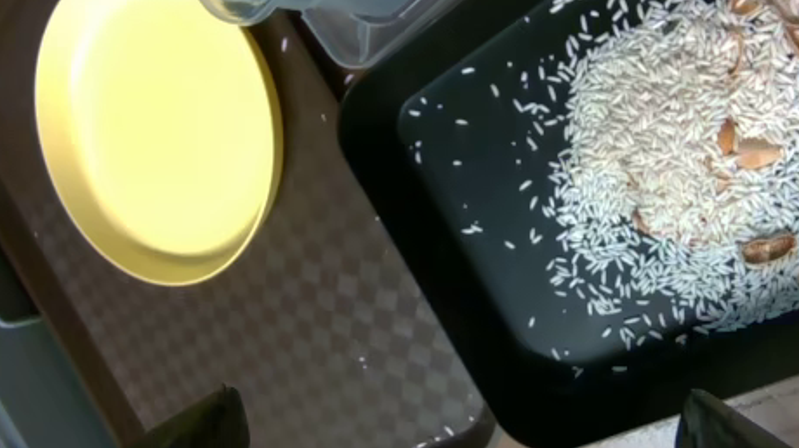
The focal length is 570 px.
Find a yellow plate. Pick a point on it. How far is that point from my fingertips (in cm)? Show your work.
Where the fingertips would meet: pixel (454, 439), depth ≈ 9.5 cm
Yellow plate: pixel (157, 101), depth ≈ 33.7 cm
Ahead = object depth − fingertip depth = 33.7 − 9.5 = 24.2 cm
Right of the fingertips ≈ -17.9 cm
Down from the fingertips ≈ -11.3 cm
Total distance = √(ahead² + right² + down²) = √(24.2² + (-17.9)² + (-11.3)²) = 32.2 cm
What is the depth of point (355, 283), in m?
0.314
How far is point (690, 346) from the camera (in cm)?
25.4
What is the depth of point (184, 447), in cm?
8.5
